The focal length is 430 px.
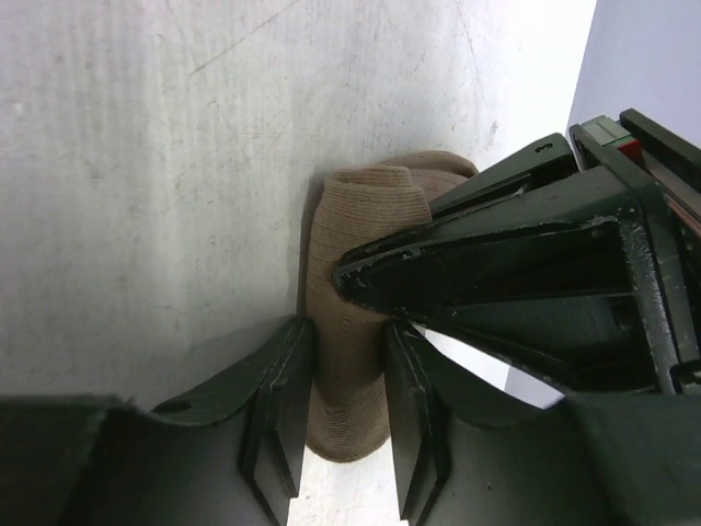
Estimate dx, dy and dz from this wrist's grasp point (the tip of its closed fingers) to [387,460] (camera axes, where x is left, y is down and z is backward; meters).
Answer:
(-0.027, 0.104, -0.115)

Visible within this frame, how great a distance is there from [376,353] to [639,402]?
0.107 m

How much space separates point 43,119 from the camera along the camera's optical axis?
0.075 meters

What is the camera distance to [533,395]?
0.609 metres

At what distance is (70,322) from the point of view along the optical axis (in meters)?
0.088

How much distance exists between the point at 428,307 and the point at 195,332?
0.066 meters

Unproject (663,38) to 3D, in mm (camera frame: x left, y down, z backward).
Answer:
(-339, -240, -459)

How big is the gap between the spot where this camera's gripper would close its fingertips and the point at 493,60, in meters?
0.184

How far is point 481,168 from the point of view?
27.1 centimetres

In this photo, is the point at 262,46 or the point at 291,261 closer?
the point at 262,46

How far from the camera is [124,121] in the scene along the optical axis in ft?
0.285

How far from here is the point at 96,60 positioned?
80mm

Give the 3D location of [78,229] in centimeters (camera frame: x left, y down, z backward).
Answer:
(5.4, -0.6, -8.5)

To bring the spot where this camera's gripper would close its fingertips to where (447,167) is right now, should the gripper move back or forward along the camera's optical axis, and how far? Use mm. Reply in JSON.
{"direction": "forward", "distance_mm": 30}

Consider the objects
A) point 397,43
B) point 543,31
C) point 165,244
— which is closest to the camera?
point 165,244

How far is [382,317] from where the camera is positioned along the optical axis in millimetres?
135

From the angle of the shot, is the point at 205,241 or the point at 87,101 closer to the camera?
the point at 87,101

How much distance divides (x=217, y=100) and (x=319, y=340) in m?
0.077

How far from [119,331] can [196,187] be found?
38 mm

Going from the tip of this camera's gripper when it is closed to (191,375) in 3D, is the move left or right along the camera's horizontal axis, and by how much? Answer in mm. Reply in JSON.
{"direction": "left", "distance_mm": 41}

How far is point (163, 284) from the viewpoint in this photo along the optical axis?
104mm

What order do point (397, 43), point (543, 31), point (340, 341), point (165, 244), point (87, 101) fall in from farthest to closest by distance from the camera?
1. point (543, 31)
2. point (397, 43)
3. point (340, 341)
4. point (165, 244)
5. point (87, 101)

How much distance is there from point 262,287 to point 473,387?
0.236 feet

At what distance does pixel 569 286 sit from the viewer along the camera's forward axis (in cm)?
11.1

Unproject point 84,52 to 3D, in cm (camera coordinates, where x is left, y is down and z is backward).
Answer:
(4.8, -3.8, -7.8)

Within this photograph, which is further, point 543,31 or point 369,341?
point 543,31

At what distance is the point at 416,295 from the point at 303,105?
6.5 cm
